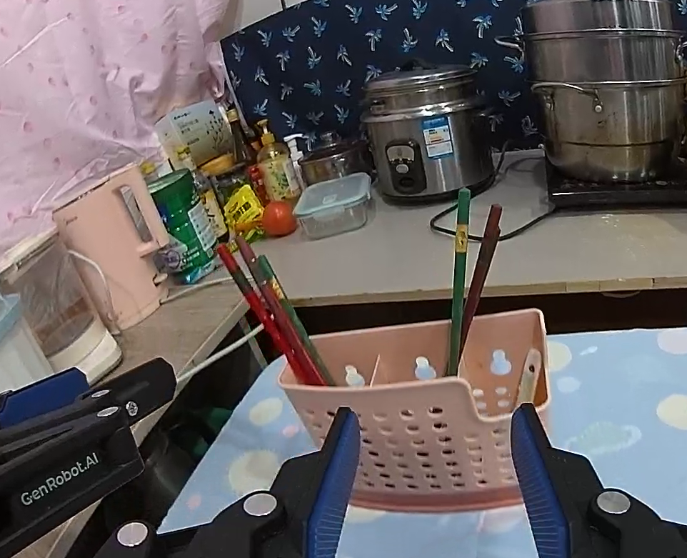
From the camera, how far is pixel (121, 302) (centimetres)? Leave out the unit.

68.7

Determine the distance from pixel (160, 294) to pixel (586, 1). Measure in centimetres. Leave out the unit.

83.5

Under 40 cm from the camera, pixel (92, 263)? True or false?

False.

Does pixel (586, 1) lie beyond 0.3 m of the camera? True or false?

True.

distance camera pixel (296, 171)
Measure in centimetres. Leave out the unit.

108.1

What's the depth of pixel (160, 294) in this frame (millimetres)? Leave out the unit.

748

